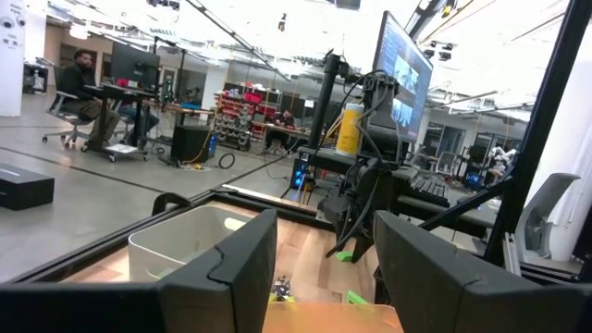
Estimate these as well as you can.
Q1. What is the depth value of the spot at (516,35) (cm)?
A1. approx. 392.0 cm

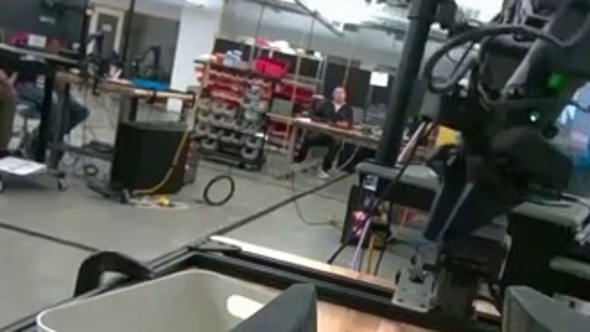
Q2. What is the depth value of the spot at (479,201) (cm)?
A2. approx. 49.2 cm

